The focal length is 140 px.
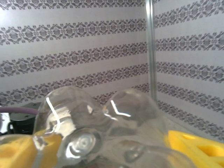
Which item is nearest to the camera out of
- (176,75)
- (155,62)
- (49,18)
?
(49,18)

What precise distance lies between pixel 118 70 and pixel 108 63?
0.075m

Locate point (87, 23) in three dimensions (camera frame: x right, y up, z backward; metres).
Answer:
(-0.126, 0.314, -0.699)

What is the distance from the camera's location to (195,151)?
0.209 ft

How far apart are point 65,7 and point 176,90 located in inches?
28.68

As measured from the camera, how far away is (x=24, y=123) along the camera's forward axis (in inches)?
7.72

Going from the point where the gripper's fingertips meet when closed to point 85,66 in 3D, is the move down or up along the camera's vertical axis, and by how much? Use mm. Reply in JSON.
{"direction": "up", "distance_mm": 139}

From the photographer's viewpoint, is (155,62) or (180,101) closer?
(180,101)

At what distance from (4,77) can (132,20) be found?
27.95 inches

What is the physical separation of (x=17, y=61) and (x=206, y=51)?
2.747 ft

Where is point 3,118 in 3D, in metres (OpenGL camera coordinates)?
(-0.233, -0.070, -0.293)

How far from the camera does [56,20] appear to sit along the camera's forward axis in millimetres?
640

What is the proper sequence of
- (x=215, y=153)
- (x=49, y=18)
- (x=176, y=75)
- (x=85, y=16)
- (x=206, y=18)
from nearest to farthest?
(x=215, y=153) → (x=206, y=18) → (x=49, y=18) → (x=85, y=16) → (x=176, y=75)

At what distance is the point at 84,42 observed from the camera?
0.715 metres

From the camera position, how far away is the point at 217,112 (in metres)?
0.604

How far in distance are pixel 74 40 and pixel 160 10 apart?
50.3 cm

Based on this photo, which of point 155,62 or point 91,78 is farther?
point 155,62

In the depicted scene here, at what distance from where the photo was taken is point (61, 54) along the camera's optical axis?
682 millimetres

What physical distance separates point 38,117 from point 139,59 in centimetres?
75.8

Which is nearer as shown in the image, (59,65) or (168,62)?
(59,65)

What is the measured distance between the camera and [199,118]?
2.272 feet

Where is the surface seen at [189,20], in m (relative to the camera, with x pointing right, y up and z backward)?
(0.356, 0.300, -0.628)

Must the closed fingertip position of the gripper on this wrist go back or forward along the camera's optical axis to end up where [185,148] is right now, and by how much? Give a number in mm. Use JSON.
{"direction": "back", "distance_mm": 24}

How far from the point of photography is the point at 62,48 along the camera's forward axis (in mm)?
677

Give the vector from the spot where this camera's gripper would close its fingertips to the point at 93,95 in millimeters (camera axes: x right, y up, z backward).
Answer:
(-109, -22, -704)

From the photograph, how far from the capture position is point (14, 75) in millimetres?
622

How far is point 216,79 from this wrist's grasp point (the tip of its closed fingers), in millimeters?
659
